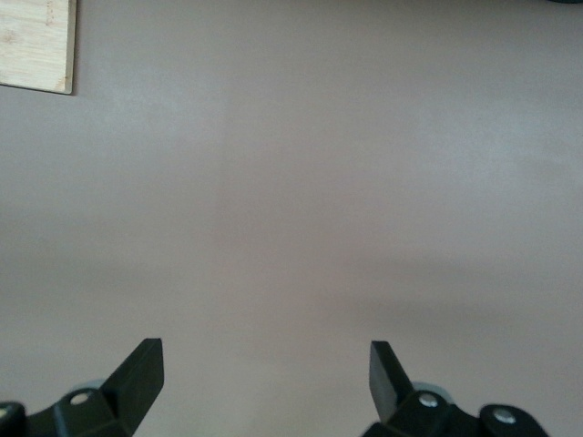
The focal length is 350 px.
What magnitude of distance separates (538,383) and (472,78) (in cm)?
52.5

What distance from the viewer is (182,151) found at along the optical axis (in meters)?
0.543

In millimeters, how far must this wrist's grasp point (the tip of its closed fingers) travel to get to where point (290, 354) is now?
463

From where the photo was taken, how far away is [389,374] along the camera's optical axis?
0.392 feet

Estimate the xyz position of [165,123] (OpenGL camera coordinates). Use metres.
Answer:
(-0.196, 0.147, -0.536)

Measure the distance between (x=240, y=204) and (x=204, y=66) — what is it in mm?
212

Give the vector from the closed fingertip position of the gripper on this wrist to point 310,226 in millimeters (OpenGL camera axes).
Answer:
(37, 50, -397)

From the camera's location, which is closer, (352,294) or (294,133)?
(294,133)

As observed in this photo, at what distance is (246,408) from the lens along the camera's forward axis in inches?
24.08

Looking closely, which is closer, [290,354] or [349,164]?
[349,164]

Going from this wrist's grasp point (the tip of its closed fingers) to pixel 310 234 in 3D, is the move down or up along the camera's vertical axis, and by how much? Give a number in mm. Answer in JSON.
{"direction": "up", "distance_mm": 37}

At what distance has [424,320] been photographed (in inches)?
23.05

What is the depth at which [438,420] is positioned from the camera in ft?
0.315

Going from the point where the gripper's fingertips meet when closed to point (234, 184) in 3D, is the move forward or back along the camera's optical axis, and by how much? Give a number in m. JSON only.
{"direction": "forward", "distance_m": 0.386}

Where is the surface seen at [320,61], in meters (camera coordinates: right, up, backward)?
(0.039, 0.236, -0.521)

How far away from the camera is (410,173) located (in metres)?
0.547

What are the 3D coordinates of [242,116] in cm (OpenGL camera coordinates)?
(-7.7, 15.6, -53.4)

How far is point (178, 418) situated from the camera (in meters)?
0.615

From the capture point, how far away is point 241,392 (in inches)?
23.89

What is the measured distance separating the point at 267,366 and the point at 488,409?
54.6cm

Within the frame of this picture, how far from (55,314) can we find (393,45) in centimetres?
69.0

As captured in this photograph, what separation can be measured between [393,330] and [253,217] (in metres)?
0.300

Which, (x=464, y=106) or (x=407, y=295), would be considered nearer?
(x=464, y=106)

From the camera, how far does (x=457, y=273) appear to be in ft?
1.879

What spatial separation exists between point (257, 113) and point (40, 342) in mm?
529
